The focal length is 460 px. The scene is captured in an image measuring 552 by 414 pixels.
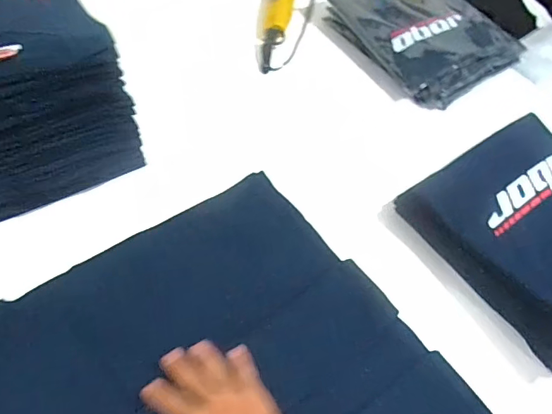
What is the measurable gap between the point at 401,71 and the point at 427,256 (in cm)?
40.1

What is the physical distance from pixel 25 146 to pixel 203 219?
11.32 inches

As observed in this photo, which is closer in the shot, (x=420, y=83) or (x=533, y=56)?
(x=420, y=83)

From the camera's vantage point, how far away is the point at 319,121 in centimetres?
90.1

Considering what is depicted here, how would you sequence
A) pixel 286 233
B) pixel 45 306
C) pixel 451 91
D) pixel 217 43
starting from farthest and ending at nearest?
1. pixel 217 43
2. pixel 451 91
3. pixel 286 233
4. pixel 45 306

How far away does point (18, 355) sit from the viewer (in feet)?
1.861

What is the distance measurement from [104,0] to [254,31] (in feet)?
1.240

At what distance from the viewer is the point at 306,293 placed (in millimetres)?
668

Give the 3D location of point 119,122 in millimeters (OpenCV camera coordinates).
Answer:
(-258, -138, 735)

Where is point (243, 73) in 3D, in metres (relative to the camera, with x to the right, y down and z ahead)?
(-0.068, -0.272, 0.931)

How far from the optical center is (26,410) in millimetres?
535

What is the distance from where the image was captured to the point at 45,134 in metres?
0.667

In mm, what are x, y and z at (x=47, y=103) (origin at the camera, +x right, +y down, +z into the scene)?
(-339, -152, 653)

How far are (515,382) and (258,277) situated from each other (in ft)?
1.269

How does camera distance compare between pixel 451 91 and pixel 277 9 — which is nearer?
pixel 451 91

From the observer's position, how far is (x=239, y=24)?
1047 millimetres

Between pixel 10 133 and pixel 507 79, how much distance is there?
998 millimetres

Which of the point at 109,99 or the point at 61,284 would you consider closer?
the point at 61,284

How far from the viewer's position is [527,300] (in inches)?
26.84

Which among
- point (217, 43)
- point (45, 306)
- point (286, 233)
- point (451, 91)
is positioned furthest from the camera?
point (217, 43)

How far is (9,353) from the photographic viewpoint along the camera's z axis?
567 millimetres

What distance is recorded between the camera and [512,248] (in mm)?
693

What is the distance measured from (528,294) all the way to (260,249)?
0.387 metres
